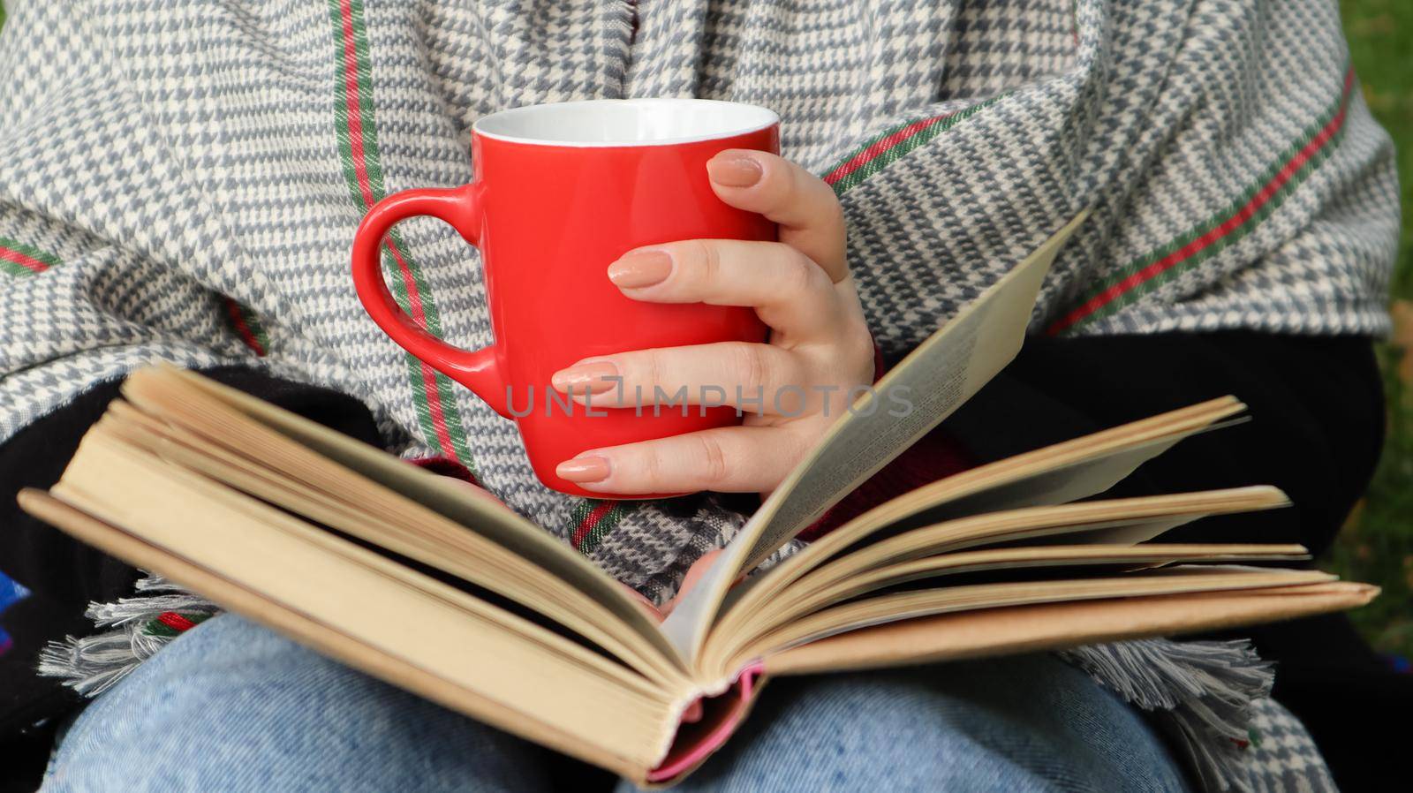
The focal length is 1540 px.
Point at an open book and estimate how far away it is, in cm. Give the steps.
Location: (714, 653)
Opposite edges: (21, 495), (1367, 594)
Apparent span = √((1367 - 21)² + (594 - 495)²) = 1350 px
Physical span ≈ 28.5 cm
Depth = focal length × physical span / apparent span = 1540 × 28.5 / 1350 = 32.5 cm
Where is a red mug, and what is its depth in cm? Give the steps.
Location: (565, 256)
Opposite edges: (480, 396), (692, 99)
Apparent span = √((692 - 480)² + (396 - 99)²) = 365 px
Physical span ≈ 9.8 cm
Depth = focal length × physical span / apparent span = 1540 × 9.8 / 365 = 41.3 cm
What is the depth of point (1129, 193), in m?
0.572
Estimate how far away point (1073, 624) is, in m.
0.326
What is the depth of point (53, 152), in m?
0.540
